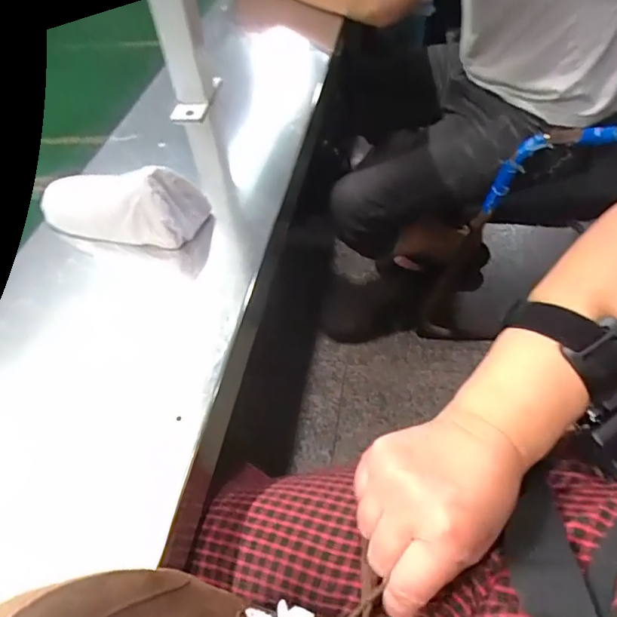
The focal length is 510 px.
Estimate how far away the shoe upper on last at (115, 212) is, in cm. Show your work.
Edge pixels: (43, 193), (211, 213)
Physical span ~ 15.9 cm
Span in pixels = sqrt((211 - 43)**2 + (213 - 193)**2) = 169 px
Distance = focal length * physical span / span in pixels = 510 * 15.9 / 169 = 48.0 cm
